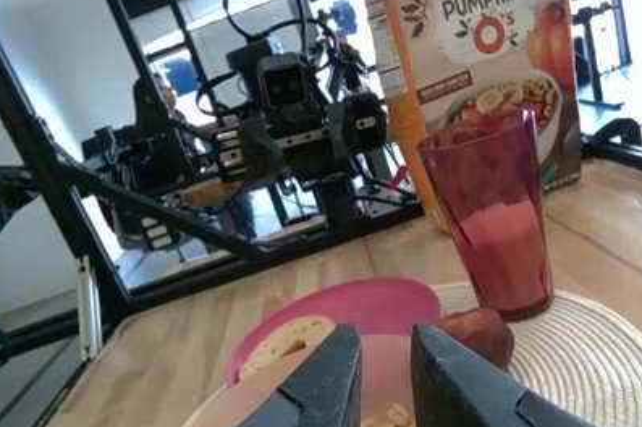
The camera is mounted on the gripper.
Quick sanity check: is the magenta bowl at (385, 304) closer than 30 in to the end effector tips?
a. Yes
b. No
a
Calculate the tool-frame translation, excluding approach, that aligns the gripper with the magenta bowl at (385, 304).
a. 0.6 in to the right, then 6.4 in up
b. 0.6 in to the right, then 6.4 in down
b
